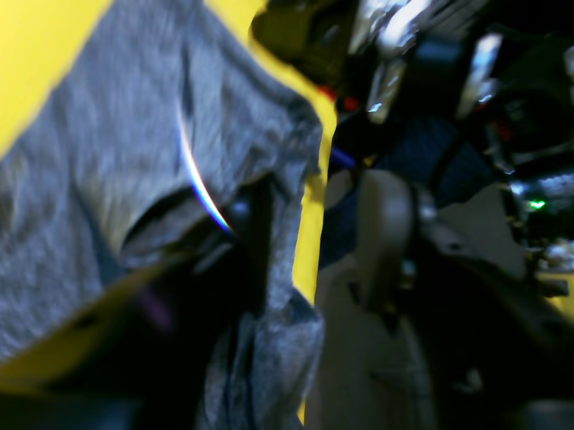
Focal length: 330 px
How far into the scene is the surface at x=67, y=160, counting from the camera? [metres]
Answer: Approximately 0.177 m
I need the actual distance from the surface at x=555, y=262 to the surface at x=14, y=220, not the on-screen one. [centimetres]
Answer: Approximately 29.0 cm
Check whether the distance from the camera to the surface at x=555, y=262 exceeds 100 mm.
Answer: Yep
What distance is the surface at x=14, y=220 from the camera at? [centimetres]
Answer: Approximately 15.4 cm
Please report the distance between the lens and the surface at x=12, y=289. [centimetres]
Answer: Approximately 14.6 cm
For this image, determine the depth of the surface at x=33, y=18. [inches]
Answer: Approximately 8.4 in
